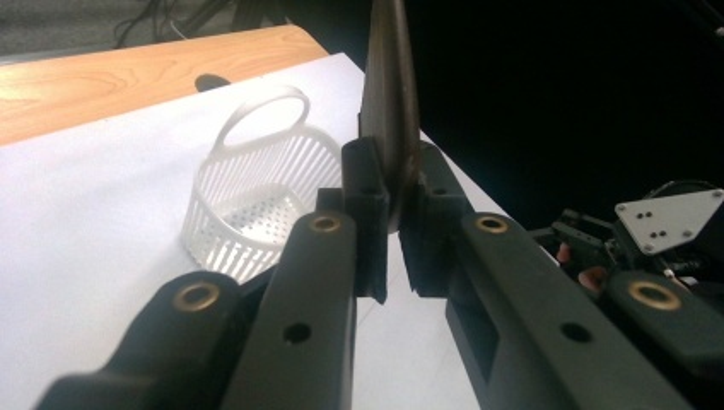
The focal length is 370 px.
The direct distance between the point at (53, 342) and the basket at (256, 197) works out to 7.4 inches.
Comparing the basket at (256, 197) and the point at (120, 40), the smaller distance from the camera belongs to the basket at (256, 197).
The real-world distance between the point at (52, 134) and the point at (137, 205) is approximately 3.6 inches.
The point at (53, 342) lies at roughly 9.2 inches from the camera.
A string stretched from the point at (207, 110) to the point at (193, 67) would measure 3.6 inches.
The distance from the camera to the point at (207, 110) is 15.9 inches.
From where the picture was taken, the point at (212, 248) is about 10.7 inches away.
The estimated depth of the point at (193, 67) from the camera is 17.8 inches.
